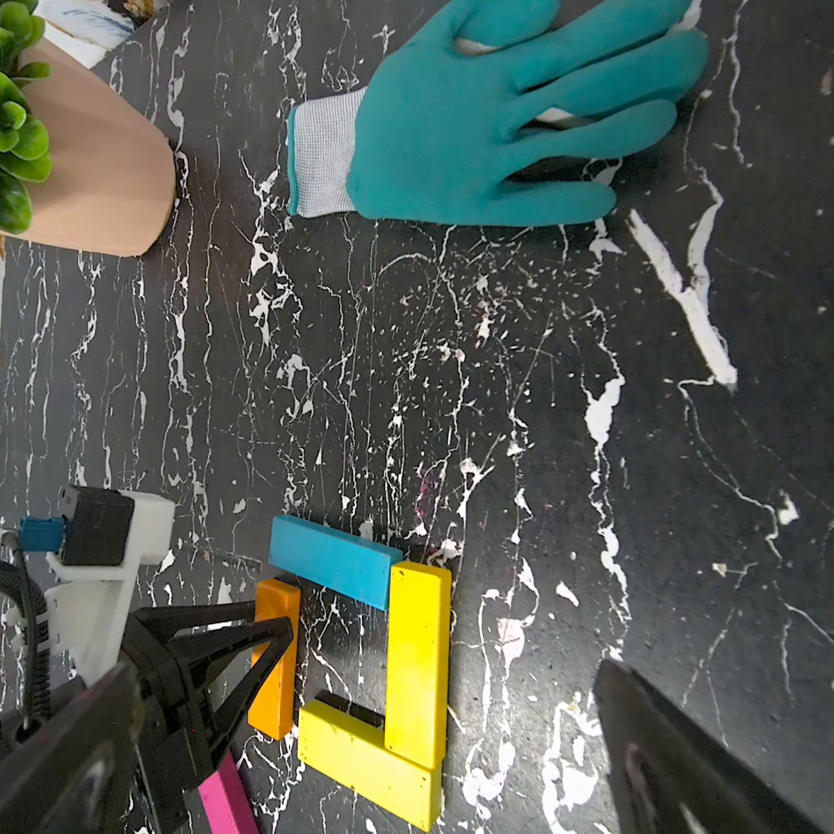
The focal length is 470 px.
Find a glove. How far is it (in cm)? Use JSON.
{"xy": [407, 149], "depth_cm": 24.9}
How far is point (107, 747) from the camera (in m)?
0.077
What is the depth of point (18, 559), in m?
0.184
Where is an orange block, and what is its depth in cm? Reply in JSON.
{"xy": [277, 598], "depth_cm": 29.6}
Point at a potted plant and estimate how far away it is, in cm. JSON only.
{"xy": [41, 163], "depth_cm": 28.2}
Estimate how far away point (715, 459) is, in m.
0.187
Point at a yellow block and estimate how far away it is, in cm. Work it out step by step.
Pixel: (342, 748)
Edge pixels: (299, 722), (441, 802)
Span in pixels = sqrt((441 - 299)^2 + (802 - 722)^2) = 163 px
Actual span: about 9.1 cm
Distance from the camera = focal length * actual span / span in pixels = 470 * 9.1 / 163 = 26.2 cm
